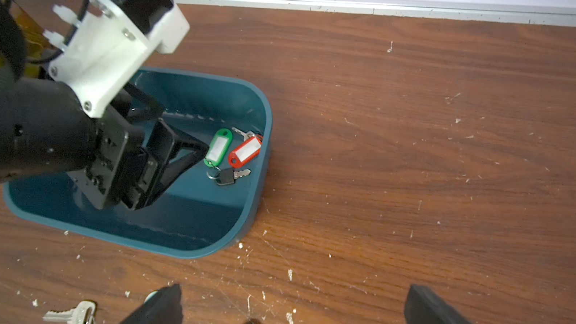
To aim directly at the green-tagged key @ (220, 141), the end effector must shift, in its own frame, down.
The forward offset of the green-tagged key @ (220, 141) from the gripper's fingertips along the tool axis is 215 millimeters.
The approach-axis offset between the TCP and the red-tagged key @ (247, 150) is 200 millimeters.
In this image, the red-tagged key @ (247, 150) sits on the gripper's left.
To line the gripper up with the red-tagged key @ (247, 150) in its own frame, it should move 41 millimeters to the left and 29 millimeters down.
